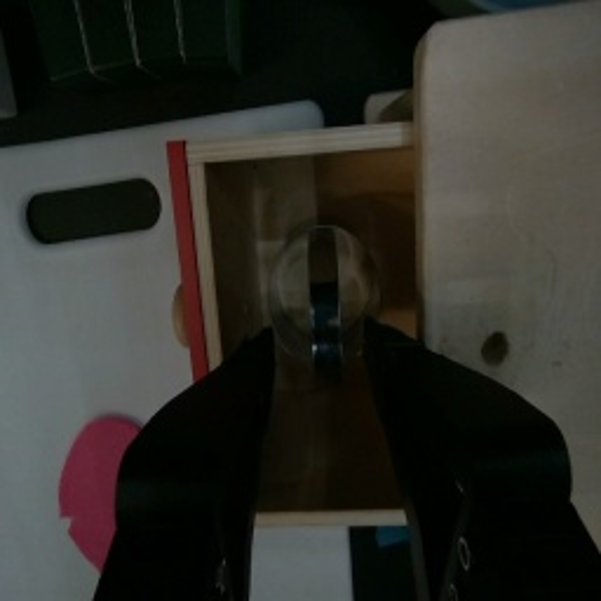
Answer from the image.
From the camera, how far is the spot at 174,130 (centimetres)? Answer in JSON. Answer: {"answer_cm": 19.9}
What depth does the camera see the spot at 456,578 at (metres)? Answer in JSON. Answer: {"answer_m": 0.081}
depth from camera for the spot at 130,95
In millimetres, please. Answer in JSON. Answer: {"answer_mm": 198}
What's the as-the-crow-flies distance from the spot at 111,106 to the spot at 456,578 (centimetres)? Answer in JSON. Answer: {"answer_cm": 22.1}
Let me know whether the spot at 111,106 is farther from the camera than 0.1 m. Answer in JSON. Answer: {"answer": true}
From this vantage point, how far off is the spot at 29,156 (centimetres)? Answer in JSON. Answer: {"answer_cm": 20.2}
